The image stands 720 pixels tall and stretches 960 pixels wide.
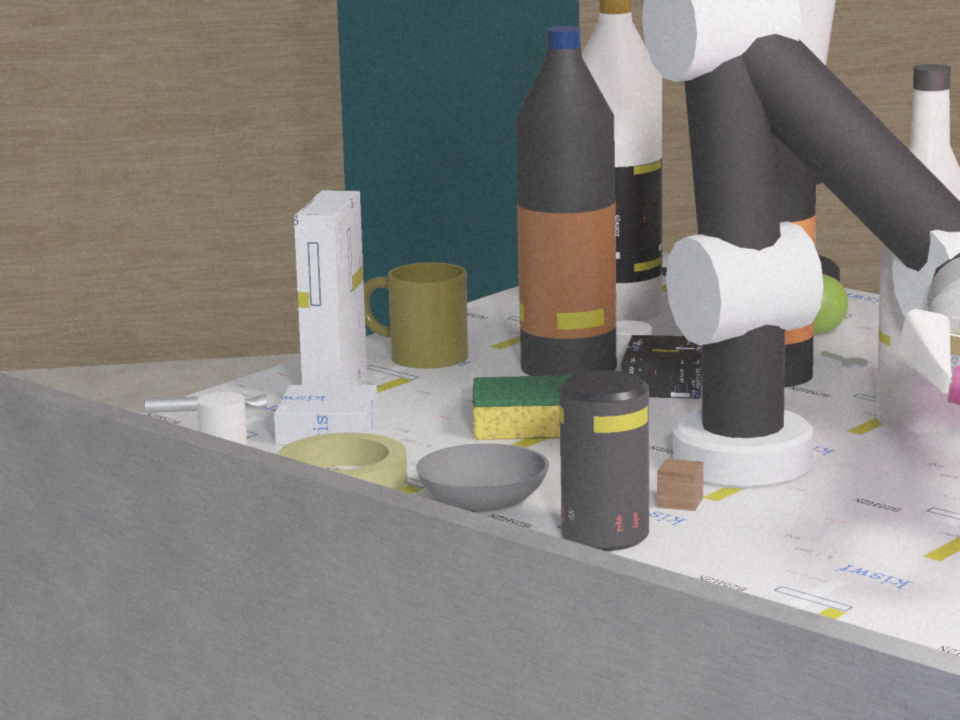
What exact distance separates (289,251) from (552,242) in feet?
10.622

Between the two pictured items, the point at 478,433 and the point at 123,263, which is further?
the point at 123,263

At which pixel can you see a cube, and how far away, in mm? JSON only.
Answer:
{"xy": [680, 484], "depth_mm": 1913}

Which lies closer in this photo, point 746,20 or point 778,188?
point 746,20

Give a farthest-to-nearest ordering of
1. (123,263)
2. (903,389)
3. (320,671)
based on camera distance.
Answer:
(123,263) → (903,389) → (320,671)

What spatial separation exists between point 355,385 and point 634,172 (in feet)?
1.275

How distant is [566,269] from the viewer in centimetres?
220.5

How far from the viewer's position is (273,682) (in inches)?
62.37

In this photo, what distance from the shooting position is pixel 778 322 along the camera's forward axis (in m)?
1.949

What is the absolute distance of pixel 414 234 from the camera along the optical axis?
3.985 m

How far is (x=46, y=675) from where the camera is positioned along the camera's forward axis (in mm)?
1754

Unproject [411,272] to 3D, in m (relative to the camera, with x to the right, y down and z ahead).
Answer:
(-0.064, -0.082, 2.322)

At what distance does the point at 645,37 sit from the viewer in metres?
1.954

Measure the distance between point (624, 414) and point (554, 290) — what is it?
0.418 metres

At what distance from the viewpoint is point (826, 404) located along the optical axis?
2155mm

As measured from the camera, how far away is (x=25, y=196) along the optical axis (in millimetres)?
5295

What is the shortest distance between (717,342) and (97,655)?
55.7 centimetres

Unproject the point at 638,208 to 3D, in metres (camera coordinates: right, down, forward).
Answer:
(0.151, -0.145, 2.376)
